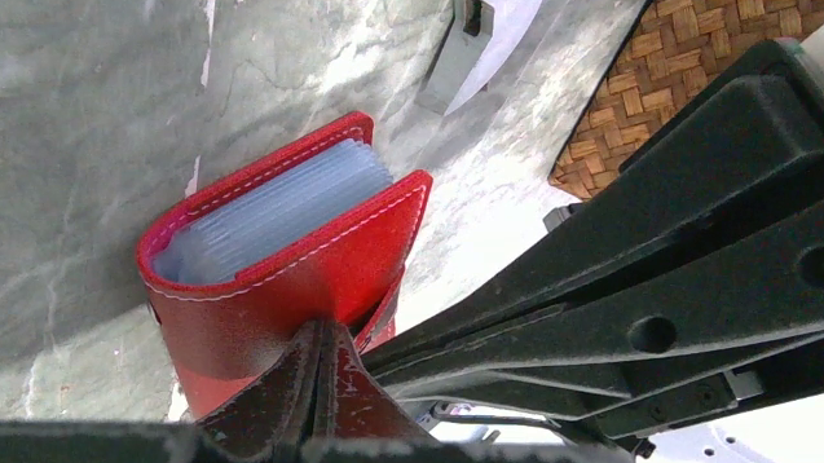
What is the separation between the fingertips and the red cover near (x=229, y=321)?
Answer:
About 3.5 centimeters.
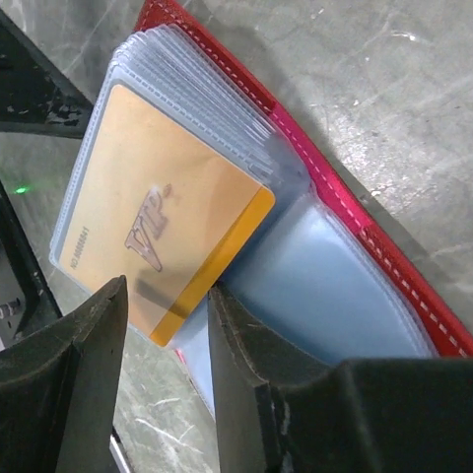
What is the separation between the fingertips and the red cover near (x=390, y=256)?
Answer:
About 7.3 centimeters.
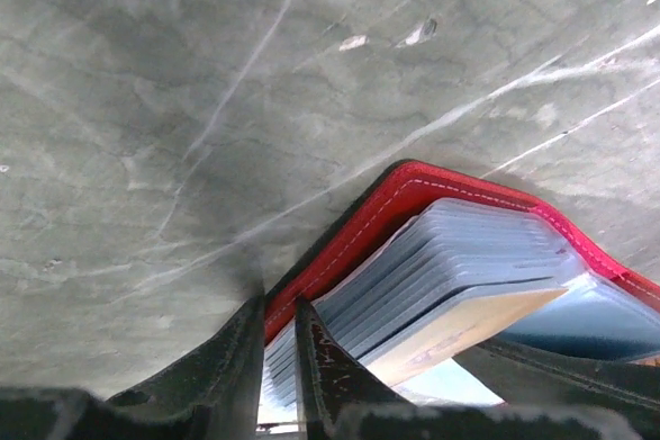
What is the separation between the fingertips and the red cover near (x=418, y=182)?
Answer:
About 5.8 centimeters.
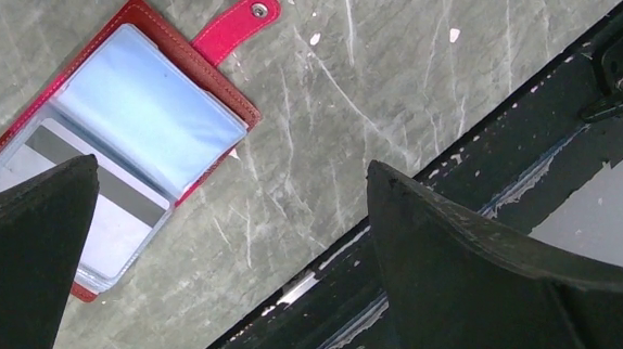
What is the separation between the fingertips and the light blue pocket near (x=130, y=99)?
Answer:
About 12.4 centimeters.
